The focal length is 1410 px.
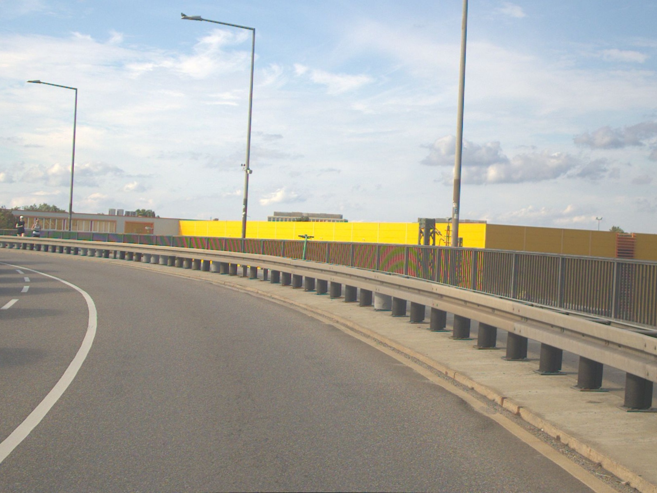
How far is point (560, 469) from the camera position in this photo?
892 centimetres

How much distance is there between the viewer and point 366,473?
8.69 m

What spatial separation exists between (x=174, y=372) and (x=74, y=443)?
474 cm

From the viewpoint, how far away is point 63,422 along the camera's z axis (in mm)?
10596

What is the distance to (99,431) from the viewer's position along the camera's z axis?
10276 millimetres

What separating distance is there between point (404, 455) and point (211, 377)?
4714 millimetres

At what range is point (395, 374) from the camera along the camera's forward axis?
14297 mm

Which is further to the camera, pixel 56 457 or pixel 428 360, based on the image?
pixel 428 360

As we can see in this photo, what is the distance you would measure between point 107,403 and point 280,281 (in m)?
22.2

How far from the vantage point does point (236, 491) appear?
7874 mm

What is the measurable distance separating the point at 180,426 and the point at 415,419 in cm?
198

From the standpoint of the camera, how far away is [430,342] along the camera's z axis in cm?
1737

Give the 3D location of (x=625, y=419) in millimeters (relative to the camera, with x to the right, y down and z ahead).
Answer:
(2234, 1289, 10602)

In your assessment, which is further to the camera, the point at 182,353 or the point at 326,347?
the point at 326,347

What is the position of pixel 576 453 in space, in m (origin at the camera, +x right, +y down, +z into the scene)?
(1.66, 1.38, 9.47)

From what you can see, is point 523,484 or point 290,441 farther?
point 290,441

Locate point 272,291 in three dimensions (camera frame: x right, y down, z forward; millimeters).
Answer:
(-1208, 951, 30203)

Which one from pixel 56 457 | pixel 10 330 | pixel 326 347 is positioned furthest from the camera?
pixel 10 330

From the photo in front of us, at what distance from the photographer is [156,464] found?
880 cm

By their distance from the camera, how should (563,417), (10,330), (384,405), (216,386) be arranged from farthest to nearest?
(10,330) → (216,386) → (384,405) → (563,417)

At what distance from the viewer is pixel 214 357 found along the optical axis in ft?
52.1

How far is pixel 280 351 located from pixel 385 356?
1.32 metres

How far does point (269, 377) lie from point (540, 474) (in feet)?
18.1
